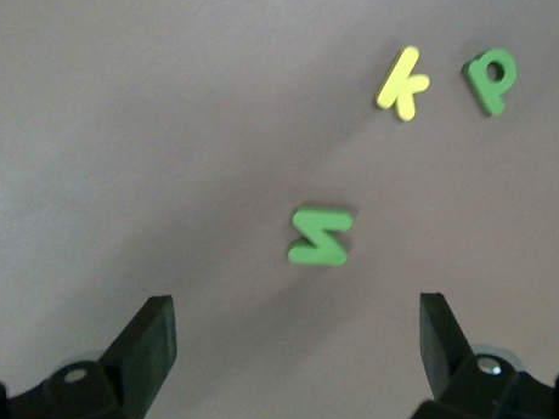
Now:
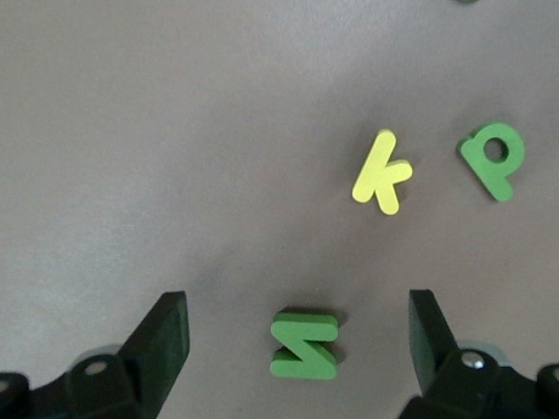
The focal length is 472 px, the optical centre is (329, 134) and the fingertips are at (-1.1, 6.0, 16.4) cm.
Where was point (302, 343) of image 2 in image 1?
[319, 232]
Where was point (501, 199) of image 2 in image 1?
[494, 113]
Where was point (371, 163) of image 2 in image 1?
[395, 74]
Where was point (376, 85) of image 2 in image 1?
[403, 7]
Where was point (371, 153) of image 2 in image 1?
[396, 65]
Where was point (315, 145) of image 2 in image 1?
[346, 54]
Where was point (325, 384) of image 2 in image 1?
[335, 269]
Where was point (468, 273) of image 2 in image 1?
[463, 177]
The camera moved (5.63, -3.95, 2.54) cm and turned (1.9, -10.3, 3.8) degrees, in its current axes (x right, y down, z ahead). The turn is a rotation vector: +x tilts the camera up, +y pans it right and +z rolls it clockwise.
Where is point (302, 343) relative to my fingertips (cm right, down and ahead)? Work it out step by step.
In image 1: (319, 232)
Lens distortion: small
Corrected for the turn = (319, 232) rotated by (-1.9, 10.3, -3.8) degrees = (412, 248)
Disparity in x = 412 - 302 = 110 px
Pixels from centre = 412 - 329 = 83 px
Depth = (focal length × move right - pixels from centre × move ahead) / disparity = (472 × 5.63 - 83 × 2.54) / 110 = (2657.36 - 210.82) / 110 = 2446.54 / 110 = 22.2 cm
Right of the camera = (x - centre x) × depth / focal length = (302 - 329) × 22.2 / 472 = -1.3 cm
Down from the camera = (y - centre y) × depth / focal length = (343 - 134) × 22.2 / 472 = 9.8 cm
Offset = (right, down, depth) - fingertips = (-1.3, 9.8, 22.2) - (-1.1, 6.0, 16.4) = (-0.2, 3.8, 5.8) cm
Between the fingers? no
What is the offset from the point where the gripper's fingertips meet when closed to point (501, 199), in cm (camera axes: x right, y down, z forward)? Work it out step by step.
In image 1: (494, 113)
Lens distortion: small
Corrected for the turn = (494, 113) rotated by (-1.9, 10.3, -3.8) degrees = (595, 113)
Disparity in x = 595 - 501 = 94 px
Pixels from centre = 595 - 329 = 266 px
Depth = (focal length × move right - pixels from centre × move ahead) / disparity = (472 × 5.63 - 266 × 2.54) / 94 = (2657.36 - 675.64) / 94 = 1981.72 / 94 = 21.1 cm
Right of the camera = (x - centre x) × depth / focal length = (501 - 329) × 21.1 / 472 = 7.7 cm
Down from the camera = (y - centre y) × depth / focal length = (199 - 134) × 21.1 / 472 = 2.9 cm
Offset = (right, down, depth) - fingertips = (7.7, 2.9, 21.1) - (-1.1, 6.0, 16.4) = (8.8, -3.1, 4.7) cm
Between the fingers? no
